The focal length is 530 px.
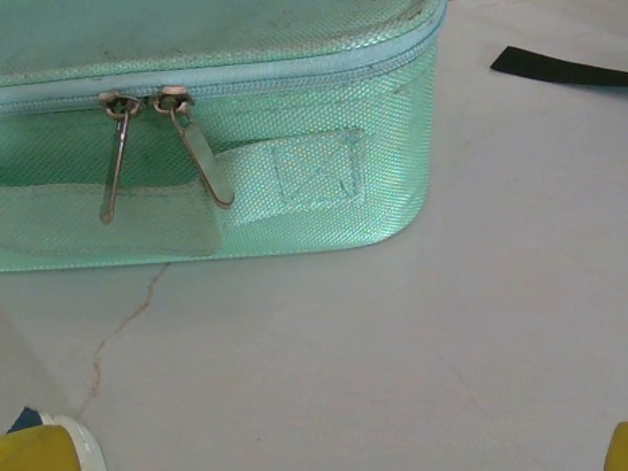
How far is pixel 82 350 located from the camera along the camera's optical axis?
0.202 m

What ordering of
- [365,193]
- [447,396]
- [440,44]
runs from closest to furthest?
[447,396]
[365,193]
[440,44]

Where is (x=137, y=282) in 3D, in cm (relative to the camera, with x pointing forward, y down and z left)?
(22.3, 2.0, 7.4)

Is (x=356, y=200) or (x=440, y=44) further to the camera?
(x=440, y=44)

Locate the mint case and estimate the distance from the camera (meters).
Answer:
(171, 110), 0.163 meters

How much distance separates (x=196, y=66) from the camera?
0.161 m

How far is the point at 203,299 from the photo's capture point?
21.2 centimetres

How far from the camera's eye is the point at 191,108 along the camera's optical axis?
16.6cm

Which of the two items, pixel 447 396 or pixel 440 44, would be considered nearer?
pixel 447 396

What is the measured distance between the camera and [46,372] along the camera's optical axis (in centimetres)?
19.7

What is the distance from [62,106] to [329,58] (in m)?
0.084

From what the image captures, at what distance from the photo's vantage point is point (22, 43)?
0.191 metres

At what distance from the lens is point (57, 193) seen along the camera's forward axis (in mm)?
185

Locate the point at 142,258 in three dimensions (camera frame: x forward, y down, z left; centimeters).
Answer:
(21.4, 0.9, 6.9)

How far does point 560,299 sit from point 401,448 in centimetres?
8.2

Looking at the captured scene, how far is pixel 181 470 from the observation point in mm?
164

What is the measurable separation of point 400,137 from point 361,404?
0.303 feet

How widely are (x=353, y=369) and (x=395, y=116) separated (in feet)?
0.288
